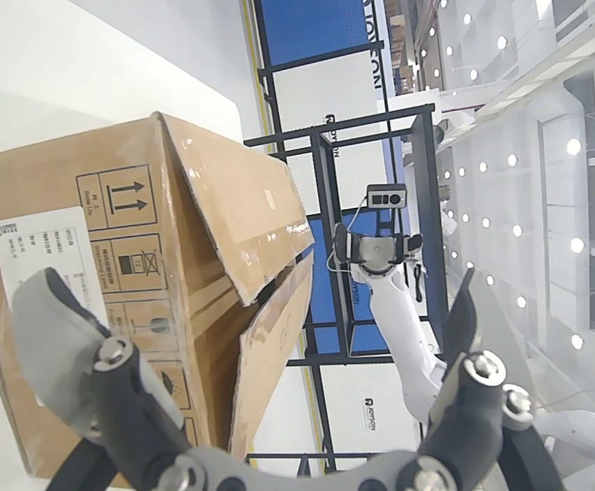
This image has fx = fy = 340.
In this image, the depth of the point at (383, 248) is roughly 520 mm.
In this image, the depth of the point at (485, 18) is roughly 4583 mm.
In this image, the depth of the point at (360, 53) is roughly 2873 mm.
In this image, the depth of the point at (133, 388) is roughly 79 mm.
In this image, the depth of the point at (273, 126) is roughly 3036 mm.
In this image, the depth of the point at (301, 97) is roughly 3015 mm.
